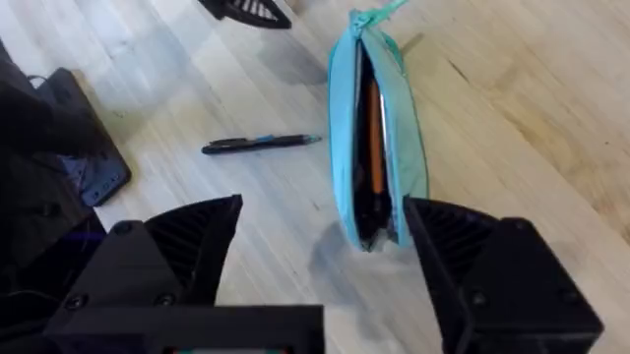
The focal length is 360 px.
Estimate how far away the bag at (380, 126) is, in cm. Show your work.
Real size ~ 7.9 cm
Endpoints: (330, 133), (417, 121)
Apparent size = sqrt((417 - 330)**2 + (133 - 121)**2) = 88 px
Distance = focal length * real size / apparent size = 360 * 7.9 / 88 = 32.3 cm
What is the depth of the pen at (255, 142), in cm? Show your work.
Real size ~ 14.1 cm
Endpoints: (201, 148), (318, 136)
Apparent size = sqrt((318 - 201)**2 + (148 - 136)**2) = 118 px
Distance = focal length * real size / apparent size = 360 * 14.1 / 118 = 43.0 cm
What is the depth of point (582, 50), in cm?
35.7
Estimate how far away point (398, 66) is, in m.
0.355
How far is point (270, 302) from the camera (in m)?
0.399
